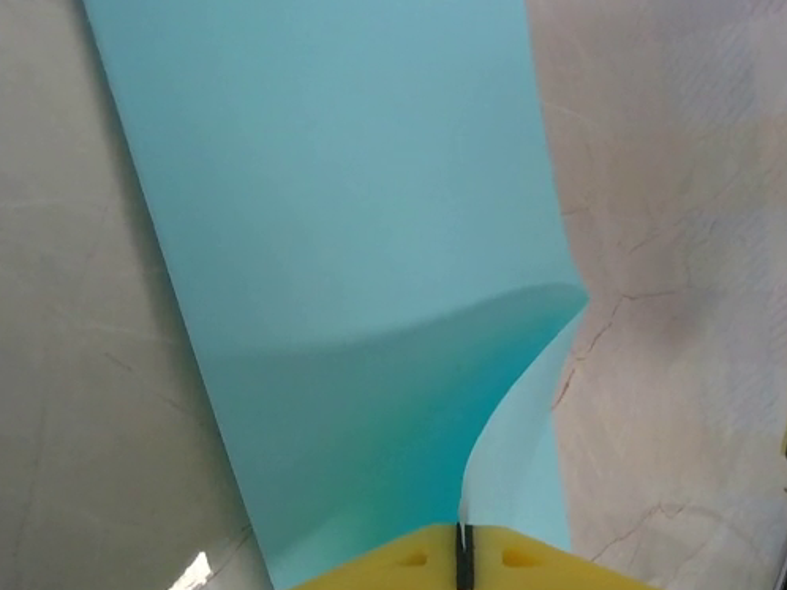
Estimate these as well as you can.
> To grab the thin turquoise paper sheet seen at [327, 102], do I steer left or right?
Left, judging by the image.
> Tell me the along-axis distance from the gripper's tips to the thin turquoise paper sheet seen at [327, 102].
That'd be 5.0 cm.
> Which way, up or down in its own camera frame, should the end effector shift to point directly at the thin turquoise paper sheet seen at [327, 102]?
In the picture, up.
